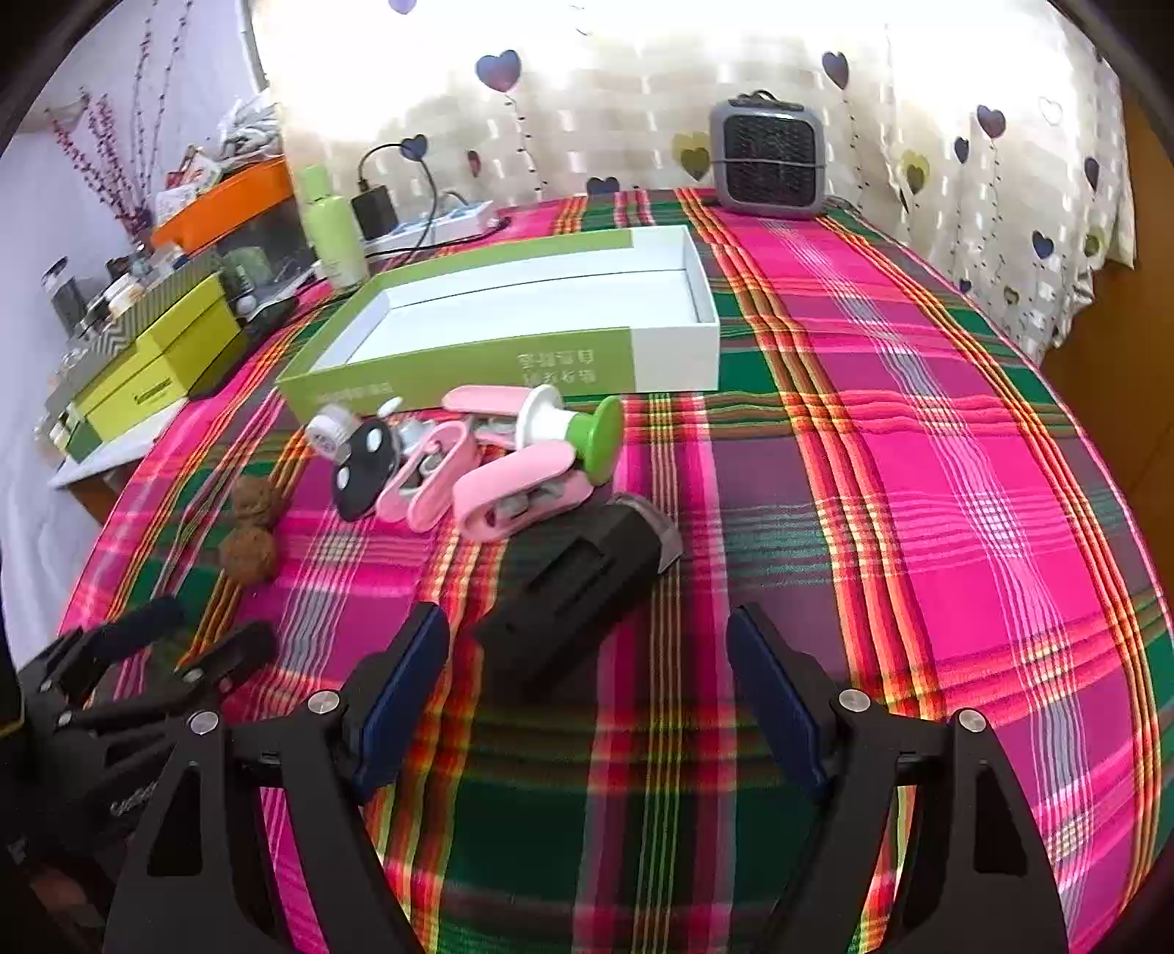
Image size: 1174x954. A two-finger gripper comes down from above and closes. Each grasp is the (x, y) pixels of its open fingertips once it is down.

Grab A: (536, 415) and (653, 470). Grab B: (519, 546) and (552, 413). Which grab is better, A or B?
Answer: A

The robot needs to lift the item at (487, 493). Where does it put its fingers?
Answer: [[511, 418], [643, 516]]

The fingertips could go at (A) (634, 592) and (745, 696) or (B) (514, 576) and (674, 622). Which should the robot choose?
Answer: B

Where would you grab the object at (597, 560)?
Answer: [[544, 554], [646, 643]]

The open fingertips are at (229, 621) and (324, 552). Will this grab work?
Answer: No

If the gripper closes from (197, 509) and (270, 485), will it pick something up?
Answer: No

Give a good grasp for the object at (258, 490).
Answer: [[219, 541], [312, 521]]

